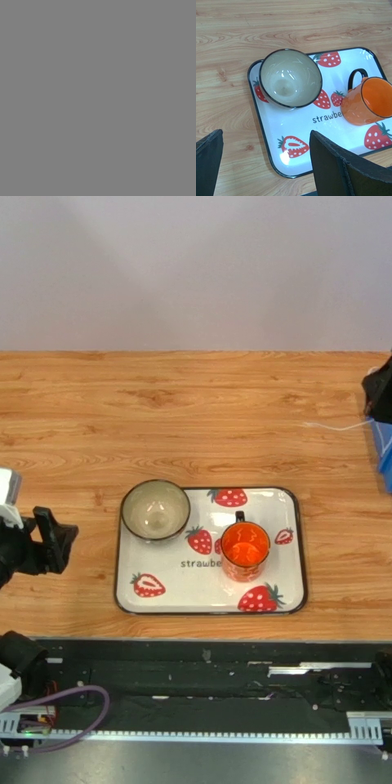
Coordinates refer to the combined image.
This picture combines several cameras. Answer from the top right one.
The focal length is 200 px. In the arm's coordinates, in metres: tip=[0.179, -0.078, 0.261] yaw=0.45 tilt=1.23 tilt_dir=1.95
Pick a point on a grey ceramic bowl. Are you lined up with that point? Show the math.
Grey ceramic bowl: at (290, 78)
Where the gripper would land if lowered vertically: (242, 163)
Offset right in the picture ≈ 0.098 m
Offset up in the picture ≈ 0.188 m
Picture right, in the arm's axes = (cos(yaw), sin(yaw)) = (cos(0.45), sin(0.45)) = (0.900, 0.435)
Picture up, in the arm's axes = (-sin(yaw), cos(yaw)) = (-0.435, 0.900)
Move = offset right * picture right + offset up * picture up = 0.098 * (0.900, 0.435) + 0.188 * (-0.435, 0.900) = (0.006, 0.212) m
Goal = tip + move = (0.179, -0.078) + (0.006, 0.212) = (0.185, 0.134) m
Distance to move = sqrt(0.006^2 + 0.212^2) = 0.212 m
Lined up (within 0.02 m)? 0.212 >= 0.02, so no
